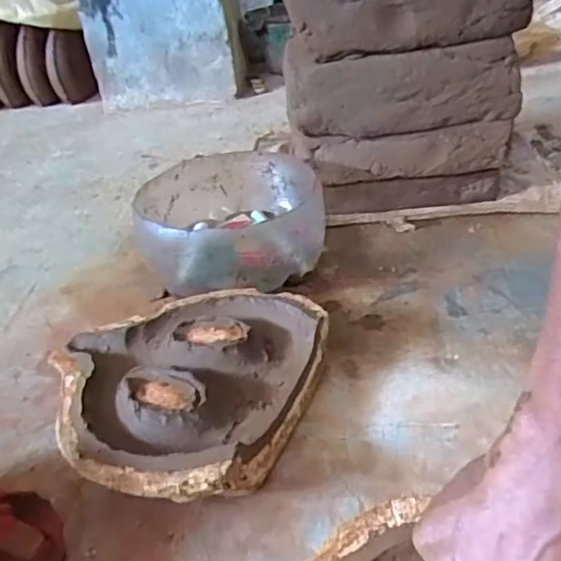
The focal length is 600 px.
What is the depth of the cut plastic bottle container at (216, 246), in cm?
79.7
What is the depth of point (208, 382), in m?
0.58
